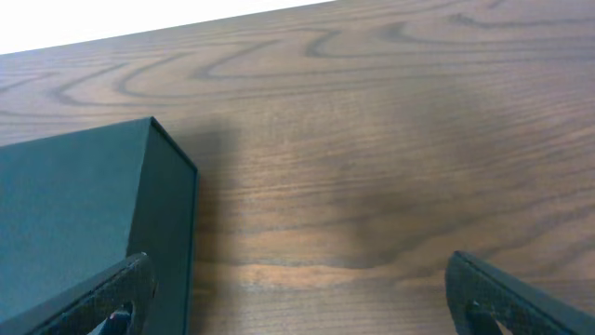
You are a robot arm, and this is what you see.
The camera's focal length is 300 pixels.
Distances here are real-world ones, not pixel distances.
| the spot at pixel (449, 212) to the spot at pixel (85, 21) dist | 53.6cm |
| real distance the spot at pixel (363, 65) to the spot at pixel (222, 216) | 21.4cm |
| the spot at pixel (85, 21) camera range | 44.1cm |
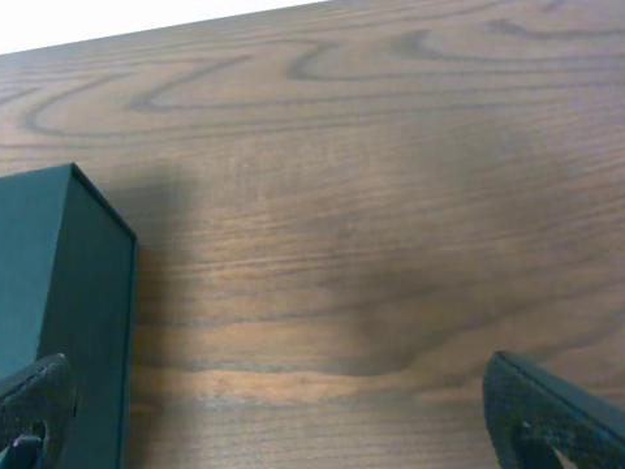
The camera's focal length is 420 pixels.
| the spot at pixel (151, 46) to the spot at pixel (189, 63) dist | 5.3cm |
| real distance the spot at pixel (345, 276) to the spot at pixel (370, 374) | 5.7cm |
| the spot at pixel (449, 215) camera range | 27.1cm |
